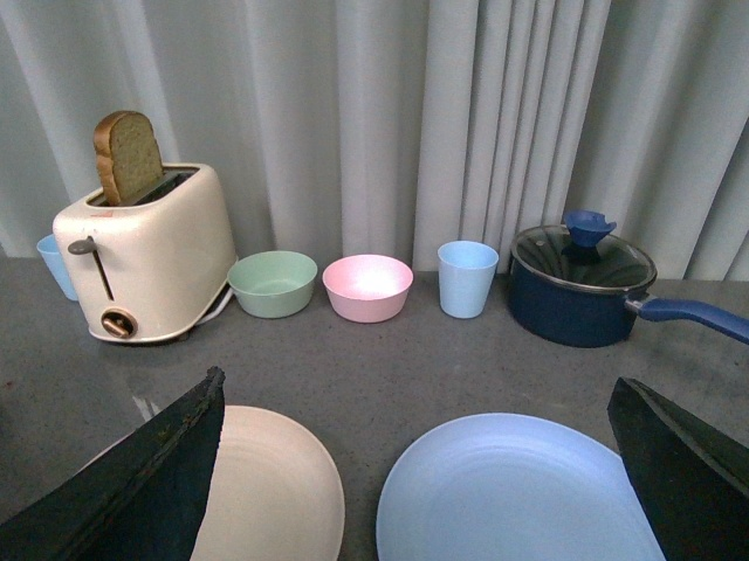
Q1. How far sideways, vertically and forward or back is the light blue plate located at (493,485) from the tool tip? Use a full sentence.
A1. The gripper-frame move from the fingertips to the light blue plate located at (493,485) is 9.0 cm right, 26.9 cm down and 17.7 cm forward.

